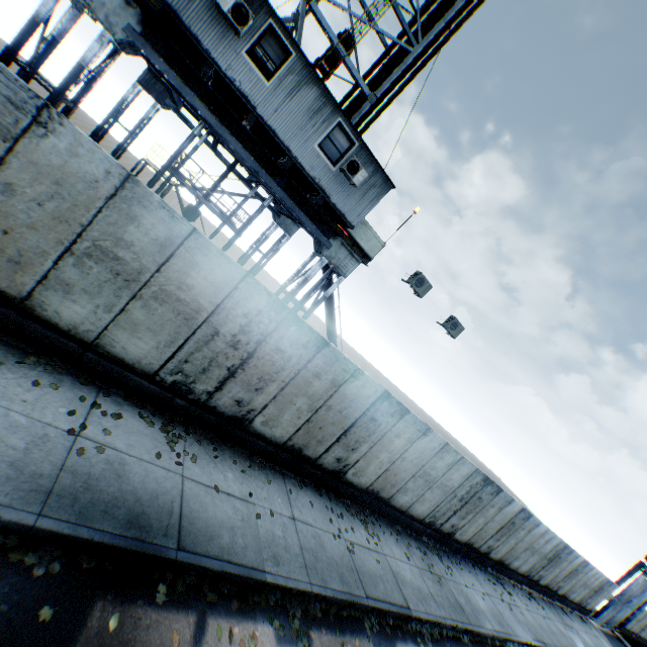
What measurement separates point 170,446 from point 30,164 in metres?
5.10

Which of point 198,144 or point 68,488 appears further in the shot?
point 198,144

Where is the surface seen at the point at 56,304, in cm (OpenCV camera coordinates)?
(-458, -32, 554)

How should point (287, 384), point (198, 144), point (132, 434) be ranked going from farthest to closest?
1. point (198, 144)
2. point (287, 384)
3. point (132, 434)

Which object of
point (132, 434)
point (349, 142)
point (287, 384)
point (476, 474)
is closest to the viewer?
point (132, 434)

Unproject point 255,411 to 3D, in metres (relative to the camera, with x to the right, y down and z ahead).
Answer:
(-1.63, 2.11, 7.73)

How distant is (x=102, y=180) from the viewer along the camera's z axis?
16.6ft

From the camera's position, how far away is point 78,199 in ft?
16.6

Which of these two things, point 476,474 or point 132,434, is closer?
point 132,434

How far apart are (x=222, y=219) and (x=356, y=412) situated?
29.1ft

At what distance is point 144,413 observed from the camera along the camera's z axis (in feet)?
21.1

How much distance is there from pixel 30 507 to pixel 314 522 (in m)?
5.88

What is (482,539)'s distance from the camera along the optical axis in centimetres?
1436

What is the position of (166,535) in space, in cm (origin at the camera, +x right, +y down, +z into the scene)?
(-235, 316, 483)

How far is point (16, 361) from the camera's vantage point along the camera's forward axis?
205 inches

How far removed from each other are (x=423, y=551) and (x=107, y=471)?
11.0 meters

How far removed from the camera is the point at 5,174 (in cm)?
468

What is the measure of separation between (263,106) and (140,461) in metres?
8.55

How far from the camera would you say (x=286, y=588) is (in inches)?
230

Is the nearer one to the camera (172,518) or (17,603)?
(17,603)

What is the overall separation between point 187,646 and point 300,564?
2745 mm

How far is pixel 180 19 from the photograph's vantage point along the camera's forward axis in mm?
7180

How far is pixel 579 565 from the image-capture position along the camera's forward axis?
2012cm
